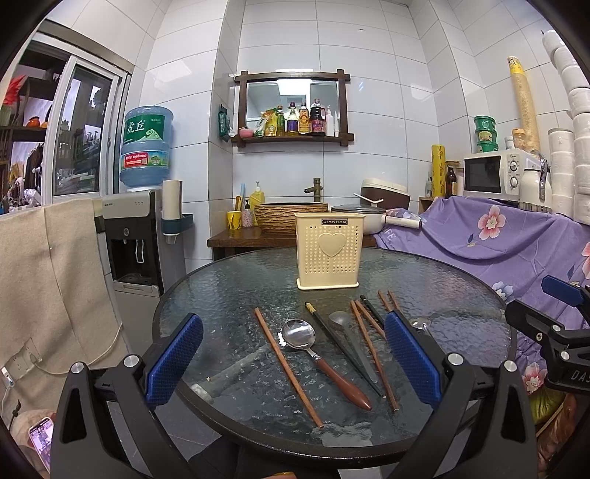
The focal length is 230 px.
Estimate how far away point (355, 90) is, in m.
1.243
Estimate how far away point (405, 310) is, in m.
0.365
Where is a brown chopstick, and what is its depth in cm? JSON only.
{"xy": [257, 311], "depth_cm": 37.1}
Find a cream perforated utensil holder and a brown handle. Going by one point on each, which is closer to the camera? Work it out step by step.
Cream perforated utensil holder: at (328, 238), depth: about 44.7 cm
Brown handle: at (349, 390), depth: about 19.2 cm
Compare the depths: 19.2 < 44.7
Closer to the camera: brown handle
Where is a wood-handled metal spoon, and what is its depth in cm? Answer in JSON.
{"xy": [298, 333], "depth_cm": 28.9}
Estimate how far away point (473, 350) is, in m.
0.226
